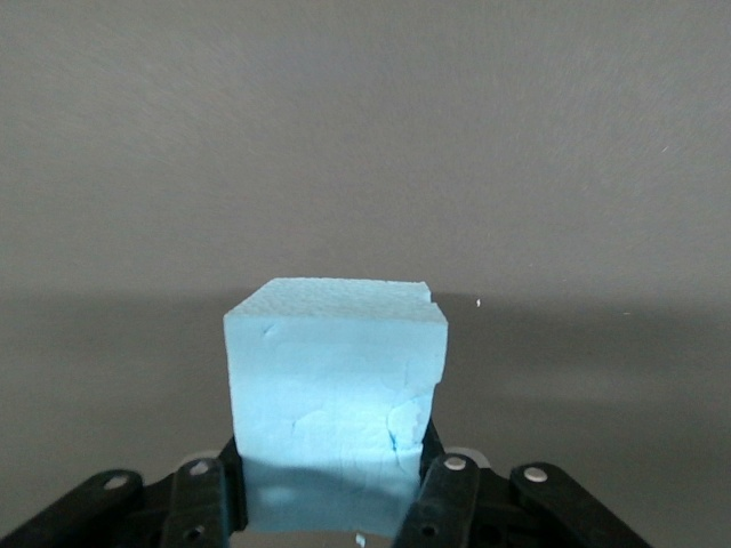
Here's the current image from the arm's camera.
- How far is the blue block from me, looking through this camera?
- 11.8 cm
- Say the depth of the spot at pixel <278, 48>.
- 20.7 cm
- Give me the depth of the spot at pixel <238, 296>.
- 22.8 cm
